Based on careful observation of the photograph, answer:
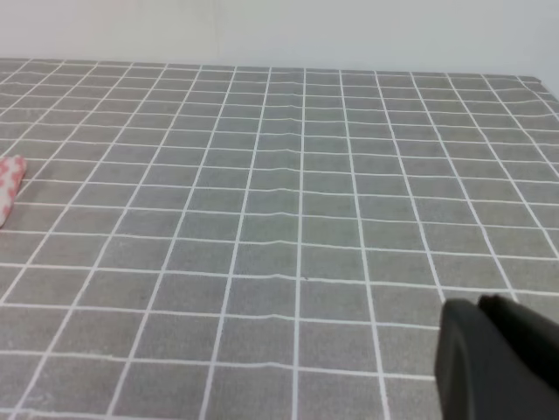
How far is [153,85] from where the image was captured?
2.068ft

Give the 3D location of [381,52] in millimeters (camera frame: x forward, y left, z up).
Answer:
(665, -138, 215)

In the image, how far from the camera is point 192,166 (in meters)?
0.473

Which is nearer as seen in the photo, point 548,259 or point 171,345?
point 171,345

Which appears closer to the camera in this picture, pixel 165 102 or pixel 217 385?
pixel 217 385

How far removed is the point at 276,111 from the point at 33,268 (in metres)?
0.312

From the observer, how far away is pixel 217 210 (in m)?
0.416

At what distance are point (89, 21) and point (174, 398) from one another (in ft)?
1.844

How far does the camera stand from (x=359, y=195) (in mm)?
438

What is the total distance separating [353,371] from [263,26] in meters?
0.494

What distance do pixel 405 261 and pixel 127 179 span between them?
0.785 ft

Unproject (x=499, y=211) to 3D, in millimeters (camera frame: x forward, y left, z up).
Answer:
(421, -180, 11)

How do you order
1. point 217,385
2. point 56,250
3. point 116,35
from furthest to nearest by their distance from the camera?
point 116,35 > point 56,250 > point 217,385

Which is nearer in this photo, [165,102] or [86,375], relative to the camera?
[86,375]

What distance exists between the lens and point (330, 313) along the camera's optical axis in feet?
1.067

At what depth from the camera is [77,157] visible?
19.03 inches

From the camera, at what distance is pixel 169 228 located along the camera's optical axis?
1.296 feet

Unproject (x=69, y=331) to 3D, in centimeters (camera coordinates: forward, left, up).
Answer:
(31.2, 11.7, -6.2)

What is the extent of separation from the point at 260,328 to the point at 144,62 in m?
0.496

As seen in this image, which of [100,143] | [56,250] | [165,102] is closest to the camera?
[56,250]

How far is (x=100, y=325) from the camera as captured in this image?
0.316 m

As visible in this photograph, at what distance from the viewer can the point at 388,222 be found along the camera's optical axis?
0.406 meters

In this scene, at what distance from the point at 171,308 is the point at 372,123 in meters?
0.321
